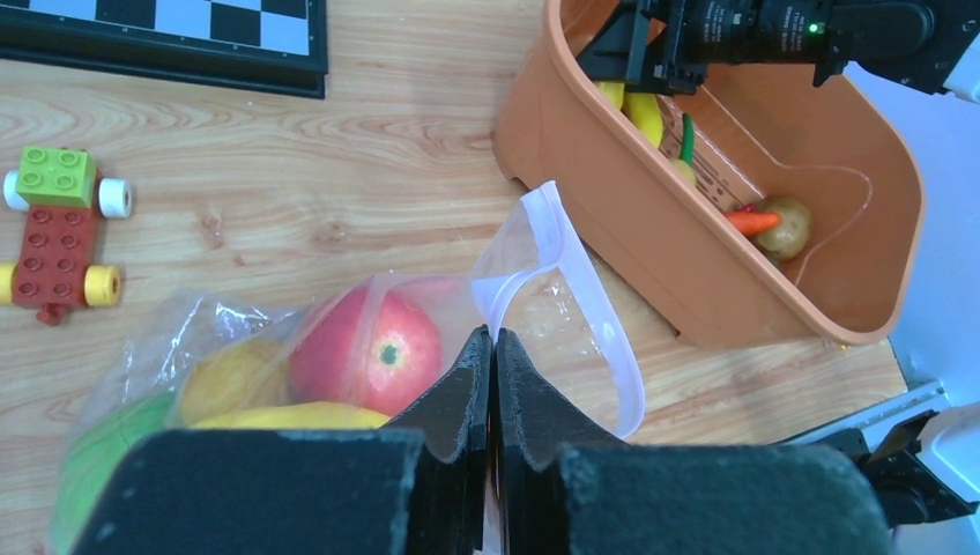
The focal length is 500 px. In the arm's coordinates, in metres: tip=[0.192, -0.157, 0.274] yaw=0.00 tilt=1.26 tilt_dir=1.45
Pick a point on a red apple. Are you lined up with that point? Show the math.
Red apple: at (365, 361)
Where the gripper would land if lowered straight down: (366, 414)
Error right in the picture ≈ -0.025 m
Error up in the picture ≈ 0.010 m
Picture right, in the arm's axes = (cos(yaw), sin(yaw)) = (cos(0.00), sin(0.00)) = (1.000, 0.000)
Picture up, in the arm's axes = (-sin(yaw), cos(yaw)) = (0.000, 1.000)
Move = error right × picture right + error up × picture up = -0.025 × (1.000, 0.000) + 0.010 × (0.000, 1.000) = (-0.025, 0.010) m
Target = tip + move = (0.192, -0.157) + (-0.025, 0.010) = (0.167, -0.147) m
Length of the move = √((-0.025)² + 0.010²) = 0.027 m
Lined up (within 0.02 m)? 0.027 ≥ 0.02, so no
